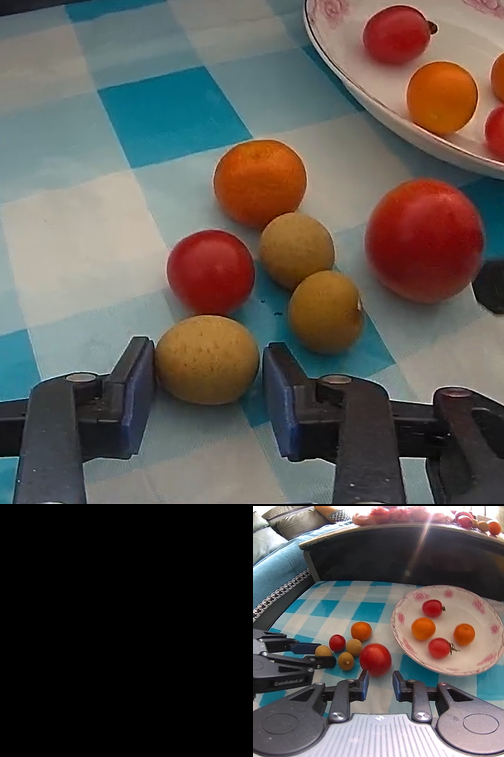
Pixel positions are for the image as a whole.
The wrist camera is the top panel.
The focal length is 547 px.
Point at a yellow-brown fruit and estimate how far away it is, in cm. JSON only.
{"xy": [208, 358], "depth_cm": 14.0}
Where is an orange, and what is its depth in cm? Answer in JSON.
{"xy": [259, 183], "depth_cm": 18.4}
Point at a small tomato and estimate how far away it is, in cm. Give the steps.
Position in the image: (211, 271)
Edge pixels: (166, 271), (255, 274)
Apparent span = √((255 − 166)² + (274 − 271)²) = 89 px
Real span ≈ 2.7 cm
Depth = focal length × real span / apparent span = 547 × 2.7 / 89 = 16.6 cm
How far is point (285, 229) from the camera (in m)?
0.175
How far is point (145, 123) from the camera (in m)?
0.230
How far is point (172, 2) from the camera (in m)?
0.283
